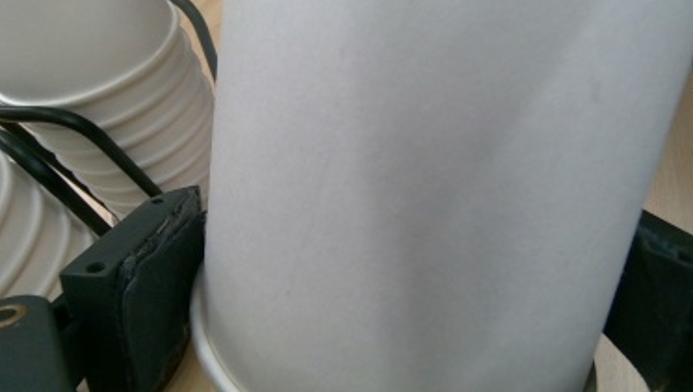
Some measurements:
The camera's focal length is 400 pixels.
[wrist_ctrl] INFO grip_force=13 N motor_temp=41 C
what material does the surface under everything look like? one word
Wood
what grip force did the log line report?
The log line reported a grip force of 13 N.
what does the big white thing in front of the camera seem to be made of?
It looks like it's made of paper.
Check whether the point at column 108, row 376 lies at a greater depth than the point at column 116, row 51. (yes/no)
no
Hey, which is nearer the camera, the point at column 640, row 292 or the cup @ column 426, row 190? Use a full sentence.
From the camera's viewpoint, the closer of the point at column 640, row 292 and the cup @ column 426, row 190 is the cup @ column 426, row 190.
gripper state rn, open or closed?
Closed around a white cup
